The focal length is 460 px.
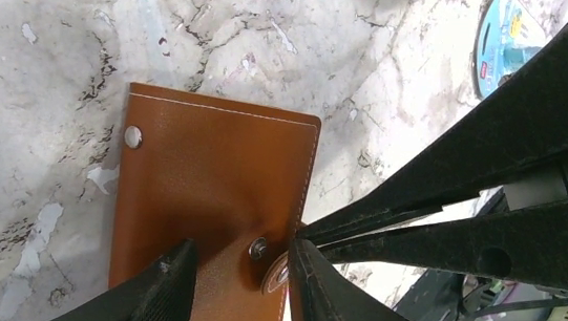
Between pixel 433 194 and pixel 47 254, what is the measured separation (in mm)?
110

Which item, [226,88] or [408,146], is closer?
[226,88]

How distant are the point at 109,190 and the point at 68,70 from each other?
0.122ft

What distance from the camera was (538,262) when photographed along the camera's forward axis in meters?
0.101

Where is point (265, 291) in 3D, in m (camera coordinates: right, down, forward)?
(-0.008, 0.053, 0.180)

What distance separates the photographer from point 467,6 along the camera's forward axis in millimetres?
307

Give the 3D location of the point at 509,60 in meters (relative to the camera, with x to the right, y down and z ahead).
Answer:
(0.178, -0.079, 0.373)

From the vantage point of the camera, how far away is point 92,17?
12.5 centimetres

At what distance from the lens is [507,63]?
0.374 m

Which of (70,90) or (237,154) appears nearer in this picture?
(70,90)

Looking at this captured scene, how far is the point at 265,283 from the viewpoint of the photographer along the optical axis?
0.587 ft

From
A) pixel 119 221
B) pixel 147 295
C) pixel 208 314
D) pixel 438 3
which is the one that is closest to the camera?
pixel 147 295

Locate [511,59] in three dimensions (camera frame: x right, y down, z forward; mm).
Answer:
(180, -80, 374)

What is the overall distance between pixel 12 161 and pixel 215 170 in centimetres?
6.1

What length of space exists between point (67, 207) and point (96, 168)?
1.4cm

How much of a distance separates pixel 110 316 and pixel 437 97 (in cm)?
26.2

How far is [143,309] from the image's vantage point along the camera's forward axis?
8.4 cm

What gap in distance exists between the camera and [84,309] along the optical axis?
85mm

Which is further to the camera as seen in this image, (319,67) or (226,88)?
(319,67)

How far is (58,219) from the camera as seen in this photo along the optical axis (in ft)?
0.416

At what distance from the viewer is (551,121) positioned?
0.094m

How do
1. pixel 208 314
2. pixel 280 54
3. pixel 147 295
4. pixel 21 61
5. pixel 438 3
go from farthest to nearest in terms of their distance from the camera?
pixel 438 3
pixel 280 54
pixel 208 314
pixel 21 61
pixel 147 295
